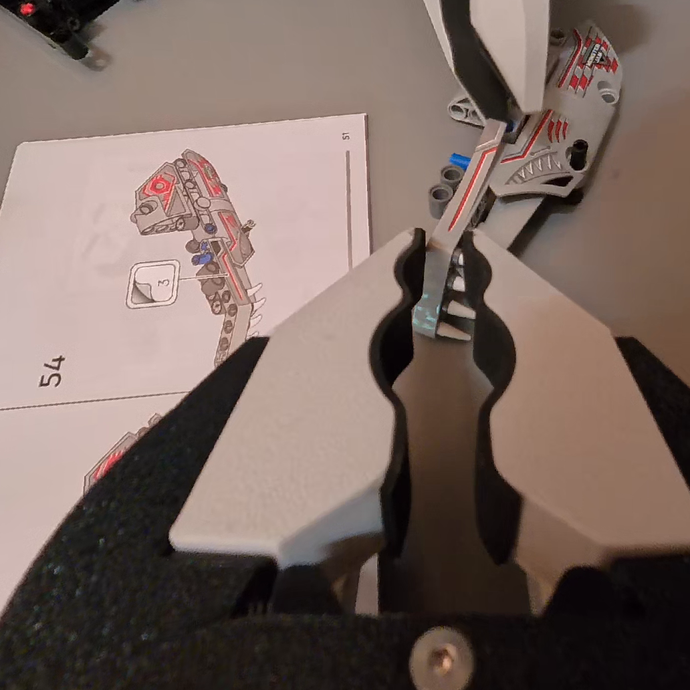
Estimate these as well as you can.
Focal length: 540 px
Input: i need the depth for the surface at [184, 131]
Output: 0.207 m
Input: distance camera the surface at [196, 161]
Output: 0.201 m
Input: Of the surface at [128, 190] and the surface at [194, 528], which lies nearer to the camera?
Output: the surface at [194, 528]
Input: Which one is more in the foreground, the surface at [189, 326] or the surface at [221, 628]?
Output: the surface at [221, 628]
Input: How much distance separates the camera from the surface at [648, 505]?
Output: 0.064 m
